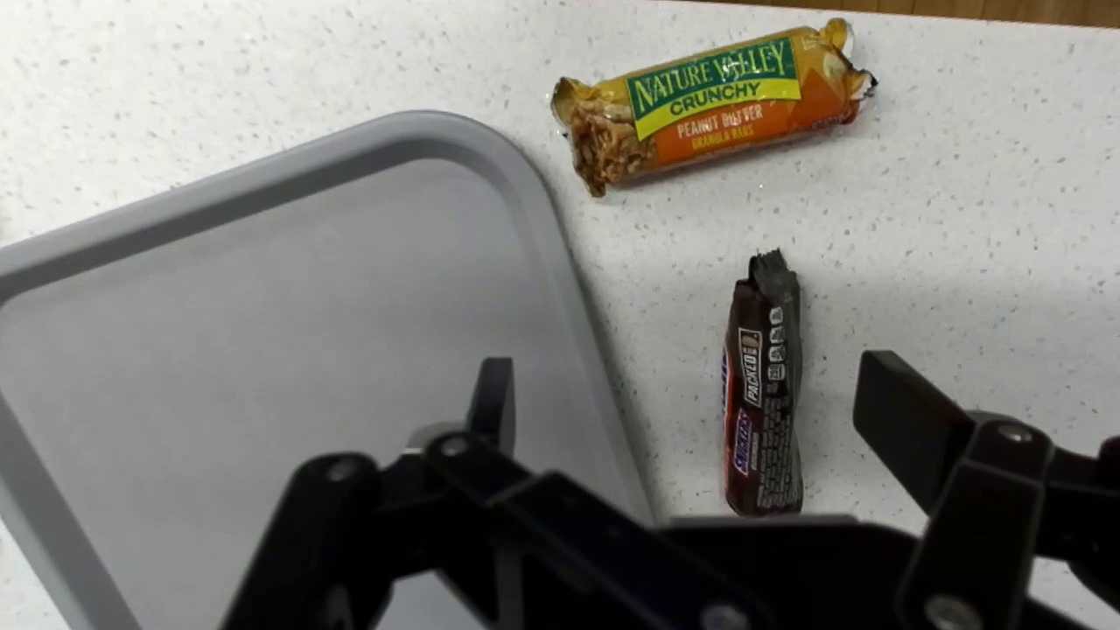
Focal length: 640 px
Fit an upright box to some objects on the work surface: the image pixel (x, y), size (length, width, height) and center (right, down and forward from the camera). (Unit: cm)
orange granola bar: [787, 84], [12.3, 4.5, 2.7], [6.2, -8.9, 26.5] cm
brown snickers bar: [761, 367], [12.2, 3.4, 3.2], [9.3, 3.3, 29.7] cm

